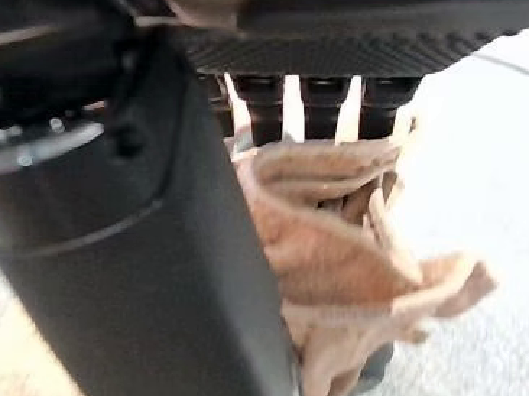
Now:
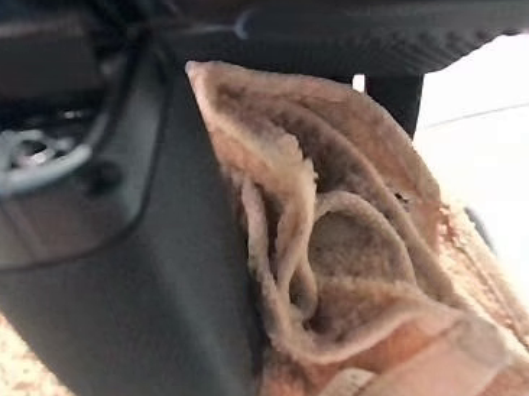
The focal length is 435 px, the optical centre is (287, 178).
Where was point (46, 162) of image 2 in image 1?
moved
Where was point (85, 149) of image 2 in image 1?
moved
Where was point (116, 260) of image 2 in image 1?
on the gripper
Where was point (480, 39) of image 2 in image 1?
on the gripper
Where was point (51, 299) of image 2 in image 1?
on the gripper
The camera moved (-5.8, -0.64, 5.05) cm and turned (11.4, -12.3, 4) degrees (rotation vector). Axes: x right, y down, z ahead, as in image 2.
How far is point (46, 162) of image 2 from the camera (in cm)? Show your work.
In image 1: it moved, so can't triangulate
Depth by eye ≈ 5.4 cm
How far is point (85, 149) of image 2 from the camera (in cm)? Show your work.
In image 1: it moved, so can't triangulate
Depth by eye ≈ 5.4 cm
